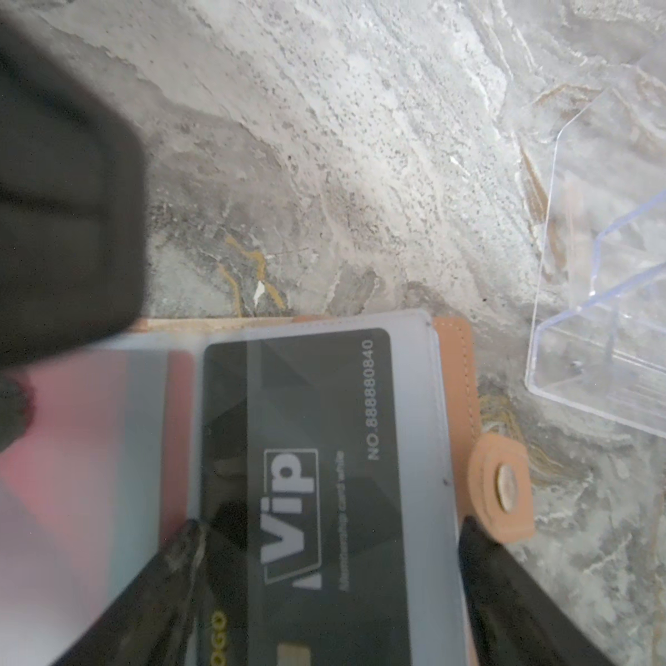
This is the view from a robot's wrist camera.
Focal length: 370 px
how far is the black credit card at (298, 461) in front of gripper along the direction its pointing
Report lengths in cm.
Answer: 1.5 centimeters
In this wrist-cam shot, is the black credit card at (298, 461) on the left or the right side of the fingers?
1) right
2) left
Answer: 2)
